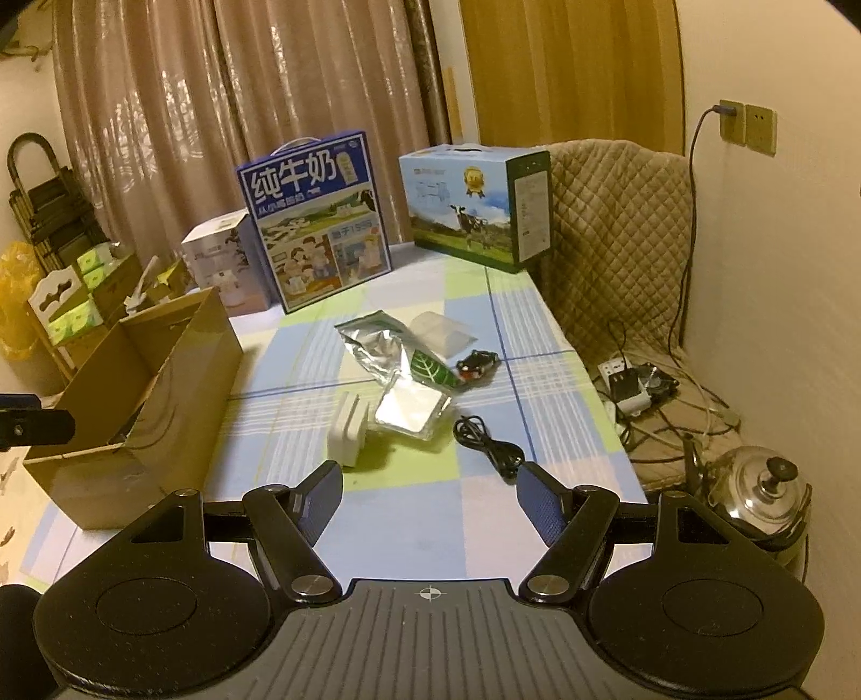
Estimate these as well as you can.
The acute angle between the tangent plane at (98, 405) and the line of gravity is 0 degrees.
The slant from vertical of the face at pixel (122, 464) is 0 degrees.
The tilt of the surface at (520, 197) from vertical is 1 degree.
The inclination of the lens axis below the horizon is 35 degrees.
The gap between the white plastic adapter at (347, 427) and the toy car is 118mm.
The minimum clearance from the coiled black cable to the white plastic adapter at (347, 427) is 86mm.
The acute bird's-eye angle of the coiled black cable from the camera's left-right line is 63 degrees.
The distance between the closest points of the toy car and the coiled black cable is 48mm.
